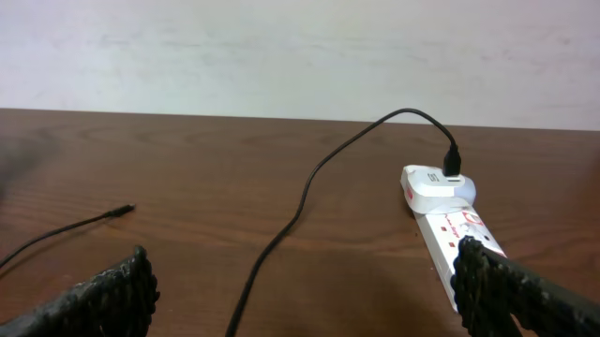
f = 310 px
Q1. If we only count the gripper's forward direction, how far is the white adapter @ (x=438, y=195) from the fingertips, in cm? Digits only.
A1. 21.1

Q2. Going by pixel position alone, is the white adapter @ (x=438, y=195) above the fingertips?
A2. yes

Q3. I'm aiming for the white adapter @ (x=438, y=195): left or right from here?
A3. right

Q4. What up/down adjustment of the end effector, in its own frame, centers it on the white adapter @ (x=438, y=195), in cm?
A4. 9.0 down

